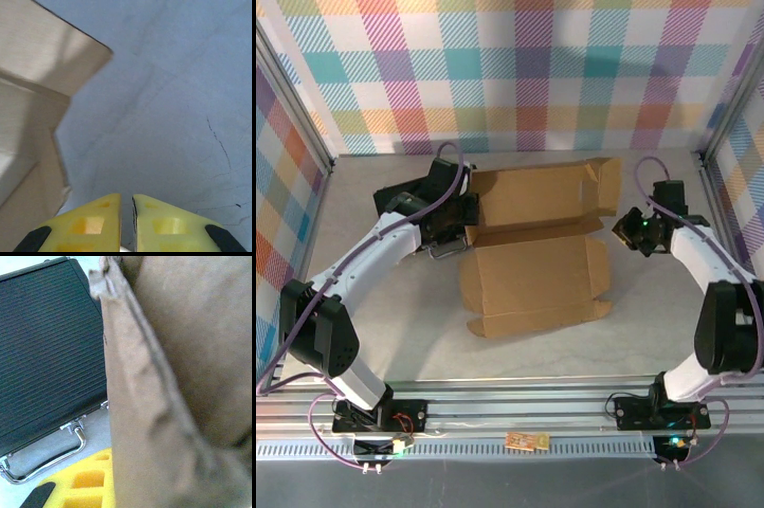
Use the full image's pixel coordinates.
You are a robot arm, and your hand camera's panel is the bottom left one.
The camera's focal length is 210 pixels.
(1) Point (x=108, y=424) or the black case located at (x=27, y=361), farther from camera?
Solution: point (x=108, y=424)
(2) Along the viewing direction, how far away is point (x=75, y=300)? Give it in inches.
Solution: 10.2 inches
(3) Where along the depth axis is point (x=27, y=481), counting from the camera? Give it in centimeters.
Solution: 25.3 centimeters
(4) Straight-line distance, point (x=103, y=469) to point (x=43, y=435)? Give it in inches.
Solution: 7.5 inches
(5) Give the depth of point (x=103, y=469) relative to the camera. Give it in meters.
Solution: 0.070 meters
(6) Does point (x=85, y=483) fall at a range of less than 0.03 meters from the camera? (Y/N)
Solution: N
